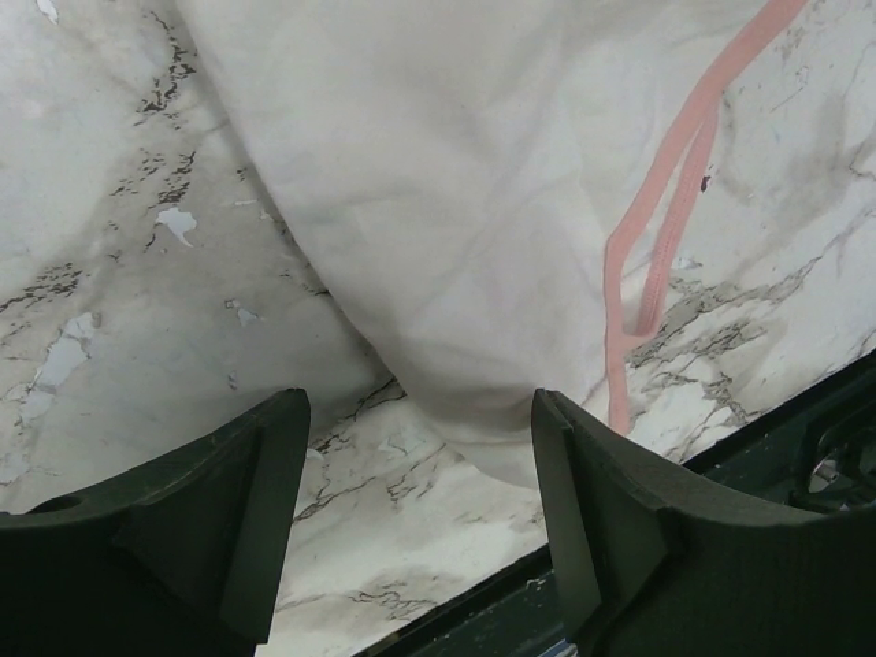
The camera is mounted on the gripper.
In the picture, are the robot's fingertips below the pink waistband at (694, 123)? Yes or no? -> Yes.
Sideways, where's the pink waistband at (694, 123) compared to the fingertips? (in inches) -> Roughly 3.6 in to the right.
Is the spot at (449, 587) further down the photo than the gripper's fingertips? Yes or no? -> Yes.
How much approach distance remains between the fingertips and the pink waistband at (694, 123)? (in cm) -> 8.8 cm ahead.
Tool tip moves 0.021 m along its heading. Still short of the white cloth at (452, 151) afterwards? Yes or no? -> yes
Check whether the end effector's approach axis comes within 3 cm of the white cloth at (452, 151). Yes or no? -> no
